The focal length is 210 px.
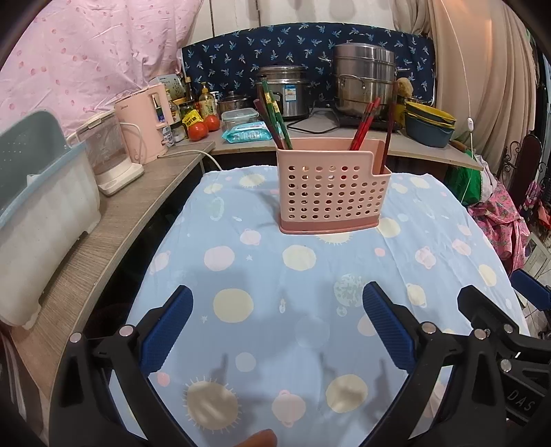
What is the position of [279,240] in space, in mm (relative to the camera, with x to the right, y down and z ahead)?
(6, 28, 341)

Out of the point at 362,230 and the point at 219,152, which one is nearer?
the point at 362,230

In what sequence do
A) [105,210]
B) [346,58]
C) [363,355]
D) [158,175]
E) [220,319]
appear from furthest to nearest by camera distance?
[346,58] > [158,175] > [105,210] > [220,319] > [363,355]

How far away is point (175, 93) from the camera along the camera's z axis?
0.908m

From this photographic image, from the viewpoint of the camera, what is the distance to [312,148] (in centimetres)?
32.2

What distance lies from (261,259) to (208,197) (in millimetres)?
213

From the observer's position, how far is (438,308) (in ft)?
0.710

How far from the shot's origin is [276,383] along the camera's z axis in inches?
7.07

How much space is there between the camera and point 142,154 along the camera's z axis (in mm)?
555

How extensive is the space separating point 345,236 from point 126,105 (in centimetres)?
69.2

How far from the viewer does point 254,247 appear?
330 millimetres

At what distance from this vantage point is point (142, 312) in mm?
244

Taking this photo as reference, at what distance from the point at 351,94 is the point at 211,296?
829 millimetres

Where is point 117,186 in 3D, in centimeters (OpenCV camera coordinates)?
(-42.0, -9.7, 43.9)

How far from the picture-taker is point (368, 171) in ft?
0.941

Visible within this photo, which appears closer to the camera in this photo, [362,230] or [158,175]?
[362,230]

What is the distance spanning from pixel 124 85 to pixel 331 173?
34.91 inches

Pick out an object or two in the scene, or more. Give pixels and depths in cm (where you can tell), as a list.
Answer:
- wooden counter (113,220): 35.1 cm
- blue planet-print cloth (292,309): 25.0 cm
- glass kettle (110,155)
- pink kettle (144,127): 52.0 cm
- pink perforated utensil holder (330,187): 30.2 cm
- dish rack (38,213)
